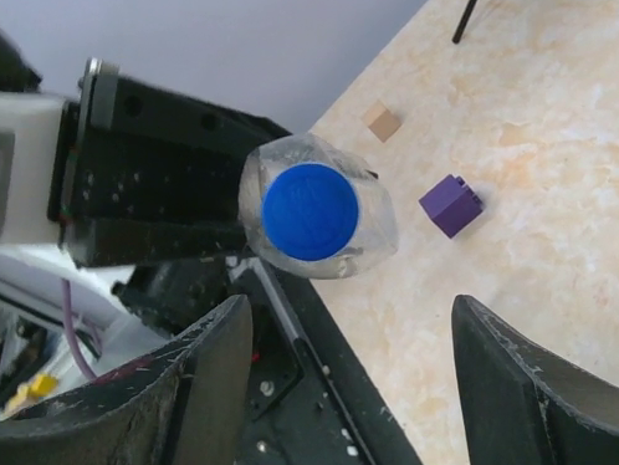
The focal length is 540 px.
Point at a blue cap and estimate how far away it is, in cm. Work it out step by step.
Position in the image: (310, 211)
Opposite edges: (261, 211), (358, 211)
Apparent span = 358 - 261 = 97 px
True span ≈ 2.9 cm
Distance from the camera = focal length * true span / apparent span = 540 * 2.9 / 97 = 16.1 cm
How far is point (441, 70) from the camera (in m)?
0.63
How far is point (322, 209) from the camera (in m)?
0.16
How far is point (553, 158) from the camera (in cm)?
45.3
